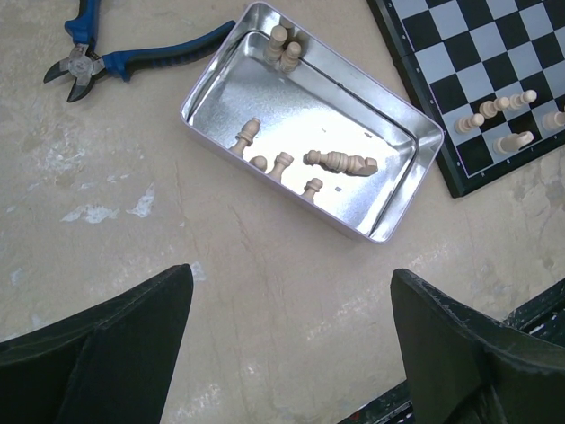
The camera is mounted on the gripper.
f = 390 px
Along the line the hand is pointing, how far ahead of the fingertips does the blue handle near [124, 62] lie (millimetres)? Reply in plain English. In the gripper's forward direction, the gap from the tips to the blue handle near [124, 62] measures 205 millimetres.
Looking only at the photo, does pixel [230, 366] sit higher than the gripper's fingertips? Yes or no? No.
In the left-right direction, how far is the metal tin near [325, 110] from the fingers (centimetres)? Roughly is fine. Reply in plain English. The horizontal offset in the image from the tool tip to the metal tin near [325, 110] is 2 centimetres right.
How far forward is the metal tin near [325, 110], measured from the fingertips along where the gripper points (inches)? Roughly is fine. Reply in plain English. To be level with the metal tin near [325, 110], the gripper must still advance 9 inches.
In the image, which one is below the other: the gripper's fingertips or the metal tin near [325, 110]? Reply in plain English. In the image, the gripper's fingertips are below the metal tin near [325, 110].
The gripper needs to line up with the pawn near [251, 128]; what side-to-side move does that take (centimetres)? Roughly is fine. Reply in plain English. Taken left-right from the claw, the pawn near [251, 128] is located 4 centimetres left.
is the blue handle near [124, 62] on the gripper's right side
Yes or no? No.
